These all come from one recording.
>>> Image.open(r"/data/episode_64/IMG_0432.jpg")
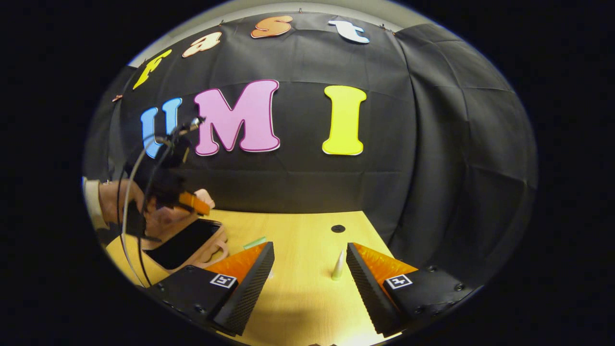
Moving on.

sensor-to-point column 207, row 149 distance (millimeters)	519
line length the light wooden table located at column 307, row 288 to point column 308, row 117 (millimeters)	596
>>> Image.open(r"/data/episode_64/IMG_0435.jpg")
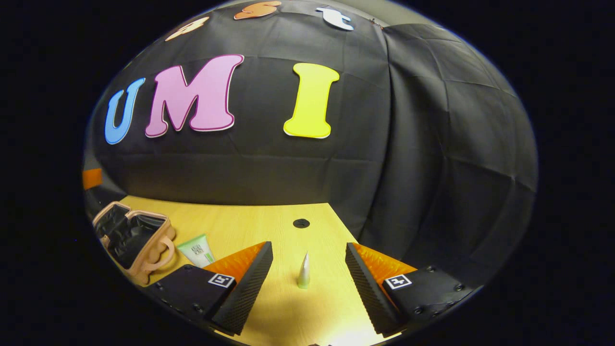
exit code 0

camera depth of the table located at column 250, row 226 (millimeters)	448
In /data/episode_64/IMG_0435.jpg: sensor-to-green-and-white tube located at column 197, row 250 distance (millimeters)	170
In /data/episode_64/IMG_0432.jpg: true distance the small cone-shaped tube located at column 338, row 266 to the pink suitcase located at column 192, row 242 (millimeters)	407
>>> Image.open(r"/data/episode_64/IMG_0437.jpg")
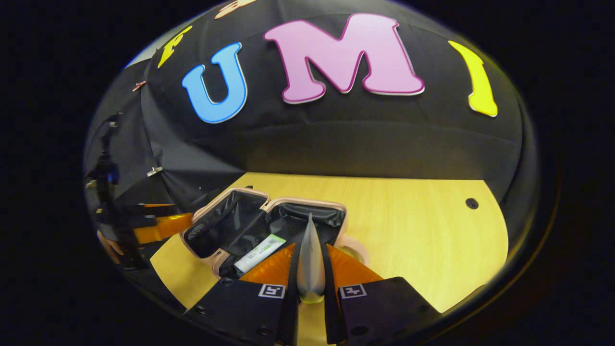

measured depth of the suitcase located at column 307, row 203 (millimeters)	389
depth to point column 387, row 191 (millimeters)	459
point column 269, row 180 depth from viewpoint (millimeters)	657
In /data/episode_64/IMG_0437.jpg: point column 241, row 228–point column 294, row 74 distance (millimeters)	462
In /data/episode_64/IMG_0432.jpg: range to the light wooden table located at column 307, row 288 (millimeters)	281
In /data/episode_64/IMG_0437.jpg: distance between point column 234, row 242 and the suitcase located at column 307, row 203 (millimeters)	215
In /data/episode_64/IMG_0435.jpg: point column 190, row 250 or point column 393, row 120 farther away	point column 393, row 120
